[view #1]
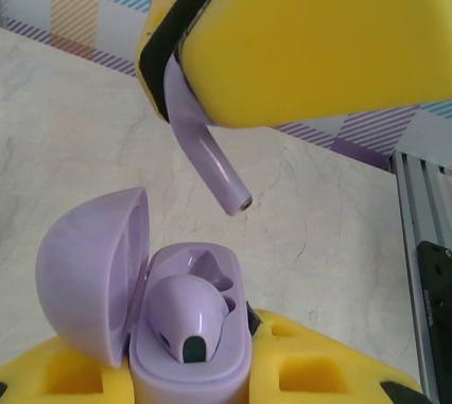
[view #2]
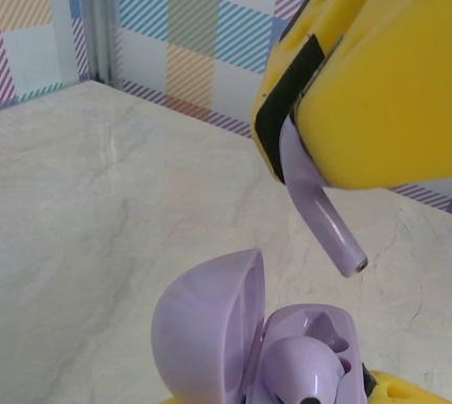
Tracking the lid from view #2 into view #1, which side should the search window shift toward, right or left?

Left

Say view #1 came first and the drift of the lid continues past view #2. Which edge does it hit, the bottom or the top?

The bottom

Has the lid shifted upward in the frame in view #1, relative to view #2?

Yes

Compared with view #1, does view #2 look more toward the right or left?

Left

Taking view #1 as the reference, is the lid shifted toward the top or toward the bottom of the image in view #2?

Toward the bottom

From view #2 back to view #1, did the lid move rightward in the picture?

No

